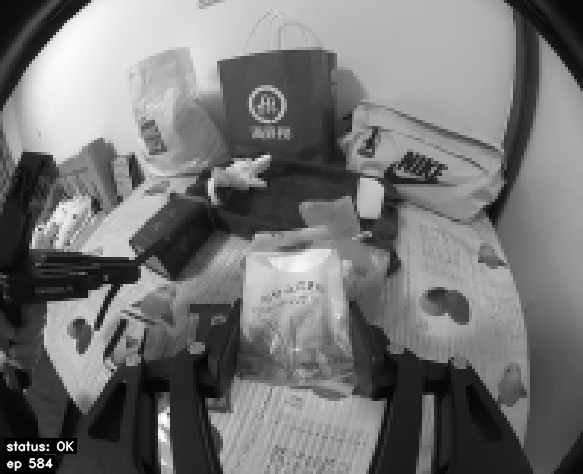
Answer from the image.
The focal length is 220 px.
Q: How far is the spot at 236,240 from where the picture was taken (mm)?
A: Around 340 millimetres.
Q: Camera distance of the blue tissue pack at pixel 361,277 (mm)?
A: Around 214 millimetres.
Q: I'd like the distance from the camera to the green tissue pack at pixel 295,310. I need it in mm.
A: Around 99 millimetres.
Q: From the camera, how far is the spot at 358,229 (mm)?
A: Around 317 millimetres.
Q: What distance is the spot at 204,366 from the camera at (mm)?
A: Around 69 millimetres.
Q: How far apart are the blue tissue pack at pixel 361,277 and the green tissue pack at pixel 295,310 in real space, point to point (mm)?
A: Around 131 millimetres.
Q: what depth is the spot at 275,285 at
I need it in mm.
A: Around 107 millimetres.
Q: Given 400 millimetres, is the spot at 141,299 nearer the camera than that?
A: Yes.
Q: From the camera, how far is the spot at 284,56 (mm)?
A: Around 304 millimetres.
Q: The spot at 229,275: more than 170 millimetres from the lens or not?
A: Yes.
